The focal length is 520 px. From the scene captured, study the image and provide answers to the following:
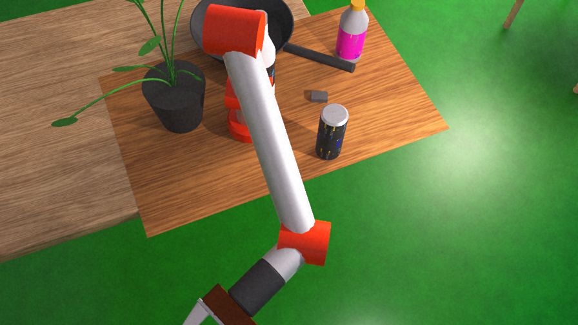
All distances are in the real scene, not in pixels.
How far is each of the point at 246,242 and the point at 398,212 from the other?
1.649 feet

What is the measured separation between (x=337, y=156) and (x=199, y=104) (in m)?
0.299

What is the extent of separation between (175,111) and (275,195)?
0.996 feet

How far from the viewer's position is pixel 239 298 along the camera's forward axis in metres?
0.800

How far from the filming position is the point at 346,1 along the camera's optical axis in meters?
2.161

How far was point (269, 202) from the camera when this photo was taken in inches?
66.75

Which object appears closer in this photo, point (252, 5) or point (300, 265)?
point (300, 265)

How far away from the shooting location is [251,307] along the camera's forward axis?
803 millimetres

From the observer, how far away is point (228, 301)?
81.0 cm

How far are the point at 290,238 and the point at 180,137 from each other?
1.280ft

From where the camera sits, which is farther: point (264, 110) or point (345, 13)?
point (345, 13)

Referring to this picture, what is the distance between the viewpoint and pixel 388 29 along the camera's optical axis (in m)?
2.090

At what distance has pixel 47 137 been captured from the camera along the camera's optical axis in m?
1.085

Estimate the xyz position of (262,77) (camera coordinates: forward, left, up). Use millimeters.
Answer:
(782, 40, 128)

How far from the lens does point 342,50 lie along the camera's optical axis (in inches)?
46.37

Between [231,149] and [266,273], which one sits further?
[231,149]

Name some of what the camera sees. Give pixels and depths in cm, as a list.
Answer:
- bottle (351,32): 112.1 cm
- block (318,97): 114.4 cm
- can (331,131): 98.0 cm

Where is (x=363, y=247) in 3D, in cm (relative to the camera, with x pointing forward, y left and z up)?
(162.9, -23.3, -26.7)
